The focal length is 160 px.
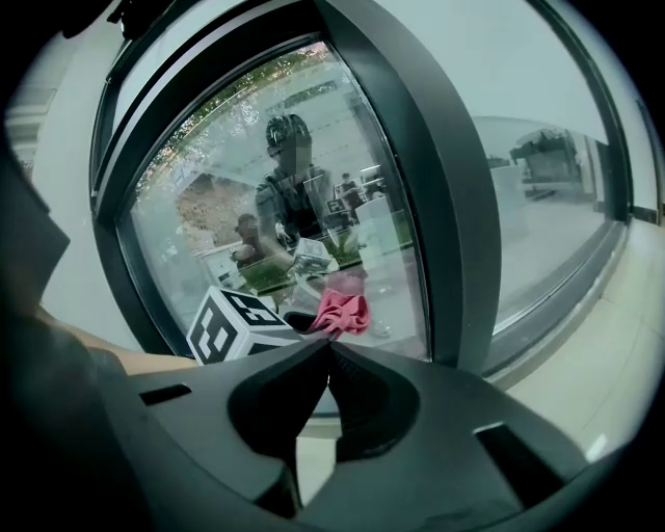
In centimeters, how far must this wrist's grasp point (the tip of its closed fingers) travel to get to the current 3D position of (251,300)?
8.6

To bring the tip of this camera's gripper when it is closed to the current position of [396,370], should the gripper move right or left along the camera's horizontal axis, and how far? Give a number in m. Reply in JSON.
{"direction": "right", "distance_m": 0.037}

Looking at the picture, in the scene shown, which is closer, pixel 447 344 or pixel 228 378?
pixel 228 378

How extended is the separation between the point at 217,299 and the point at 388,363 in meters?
0.131

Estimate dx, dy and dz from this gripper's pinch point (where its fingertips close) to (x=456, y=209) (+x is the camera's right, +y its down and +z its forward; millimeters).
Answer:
(124, -102, 10)

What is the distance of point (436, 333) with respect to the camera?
24.0 centimetres

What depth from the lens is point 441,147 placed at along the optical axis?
0.335 feet

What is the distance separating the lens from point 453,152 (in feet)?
0.333

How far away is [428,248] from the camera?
199mm

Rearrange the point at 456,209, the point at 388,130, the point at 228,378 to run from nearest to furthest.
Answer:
the point at 228,378, the point at 456,209, the point at 388,130

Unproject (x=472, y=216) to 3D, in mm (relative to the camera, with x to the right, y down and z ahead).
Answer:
(136, -44, 116)

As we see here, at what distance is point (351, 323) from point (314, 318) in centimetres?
6.3

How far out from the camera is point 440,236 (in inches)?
6.34

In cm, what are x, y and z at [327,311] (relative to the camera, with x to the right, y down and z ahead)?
(-0.3, 7.6, 23.8)

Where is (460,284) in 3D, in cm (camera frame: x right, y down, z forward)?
(14.6, 2.4, 14.4)

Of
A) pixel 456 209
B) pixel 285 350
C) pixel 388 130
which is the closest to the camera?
pixel 285 350

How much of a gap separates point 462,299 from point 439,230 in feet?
0.280

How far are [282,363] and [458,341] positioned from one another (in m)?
0.238

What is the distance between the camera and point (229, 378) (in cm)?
4.8

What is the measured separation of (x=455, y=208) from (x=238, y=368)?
0.637 feet

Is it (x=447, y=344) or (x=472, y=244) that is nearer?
(x=472, y=244)

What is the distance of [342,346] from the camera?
0.091 meters

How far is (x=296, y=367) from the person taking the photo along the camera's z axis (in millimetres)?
69

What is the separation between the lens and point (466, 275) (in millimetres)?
133

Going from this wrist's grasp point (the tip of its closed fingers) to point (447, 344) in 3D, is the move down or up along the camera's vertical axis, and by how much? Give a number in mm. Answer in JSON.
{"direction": "down", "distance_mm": 83}

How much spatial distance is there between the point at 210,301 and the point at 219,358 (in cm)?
4.9

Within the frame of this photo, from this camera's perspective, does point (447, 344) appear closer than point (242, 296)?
No
